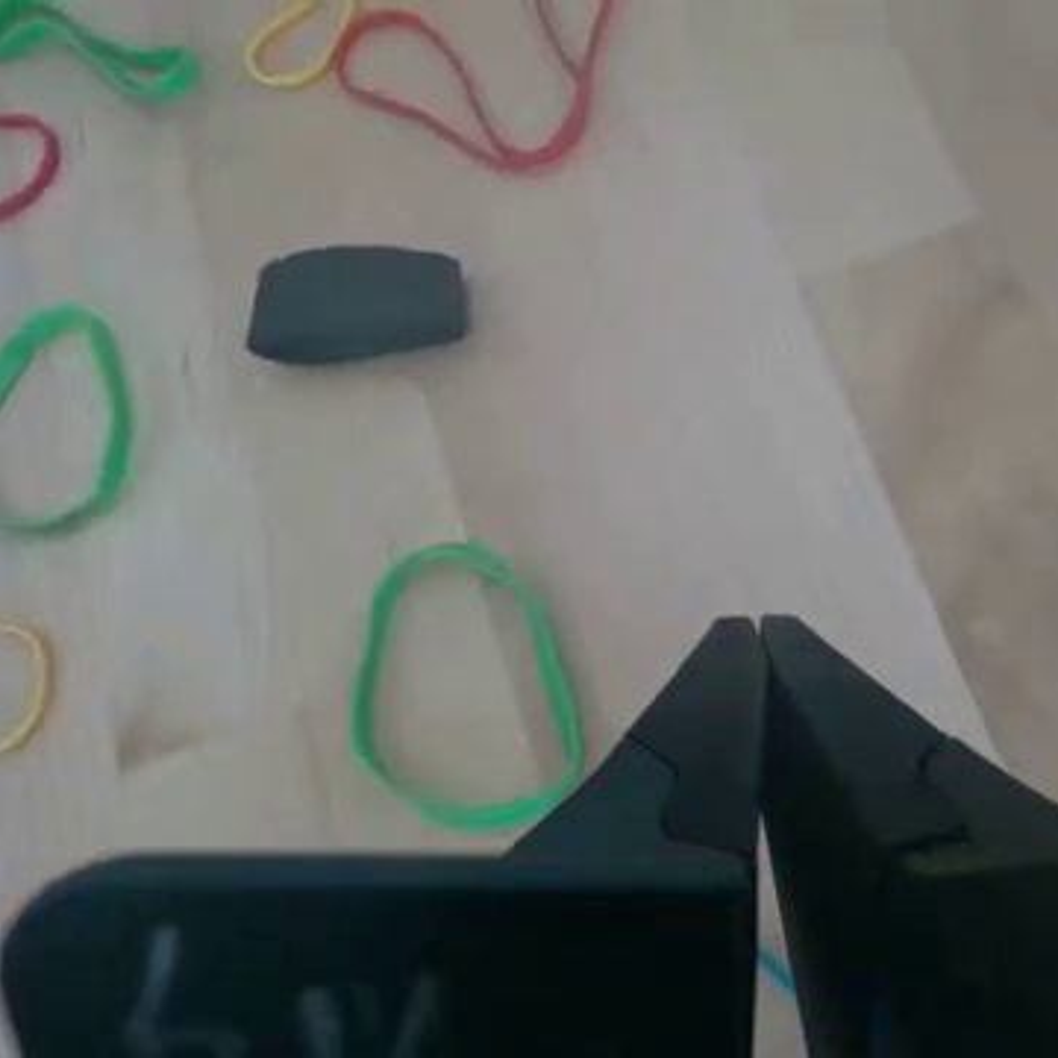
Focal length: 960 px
Put a dot at the midpoint of the red strip @ (13, 121) and the small black block @ (357, 304): is the red strip @ (13, 121) to the dot's right or left?

left

If image x increased to the left instead, would the x of the small black block @ (357, 304) minus the x of the red strip @ (13, 121) be positive or negative?

negative

If fog creeps into the image from the bottom edge, which of the small black block @ (357, 304) or the red strip @ (13, 121) is swallowed first?

the small black block

